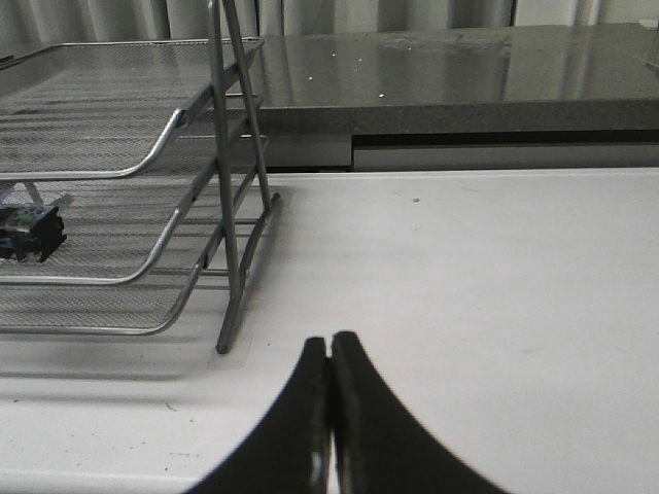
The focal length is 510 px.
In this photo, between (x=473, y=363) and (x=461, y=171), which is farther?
(x=461, y=171)

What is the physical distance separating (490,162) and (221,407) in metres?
0.49

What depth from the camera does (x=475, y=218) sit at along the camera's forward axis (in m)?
0.57

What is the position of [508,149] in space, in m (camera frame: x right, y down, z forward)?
(0.240, -0.113, 0.672)

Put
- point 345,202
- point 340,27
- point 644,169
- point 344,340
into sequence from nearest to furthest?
point 344,340 < point 345,202 < point 644,169 < point 340,27

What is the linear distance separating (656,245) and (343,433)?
0.54 meters

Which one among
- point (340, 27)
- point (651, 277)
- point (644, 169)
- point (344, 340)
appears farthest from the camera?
point (340, 27)

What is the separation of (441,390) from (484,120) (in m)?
0.40

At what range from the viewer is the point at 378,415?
3.10 inches

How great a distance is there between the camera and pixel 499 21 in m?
1.16

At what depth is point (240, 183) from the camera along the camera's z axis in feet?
1.70

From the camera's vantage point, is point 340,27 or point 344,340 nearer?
point 344,340

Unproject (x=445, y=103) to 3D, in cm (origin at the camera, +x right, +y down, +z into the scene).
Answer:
(15.1, -16.7, 64.4)

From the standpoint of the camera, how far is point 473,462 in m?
0.32

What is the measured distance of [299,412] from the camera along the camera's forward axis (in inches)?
3.17

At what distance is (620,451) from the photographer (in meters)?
0.32

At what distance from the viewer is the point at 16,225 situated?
1.133 ft

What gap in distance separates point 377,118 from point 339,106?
0.05 m

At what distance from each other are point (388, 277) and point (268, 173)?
1.002 ft

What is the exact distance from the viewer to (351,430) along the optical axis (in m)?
0.08

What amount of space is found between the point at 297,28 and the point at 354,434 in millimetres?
1263

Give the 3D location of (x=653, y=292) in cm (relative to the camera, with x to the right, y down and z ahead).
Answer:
(28.7, 5.1, 44.9)
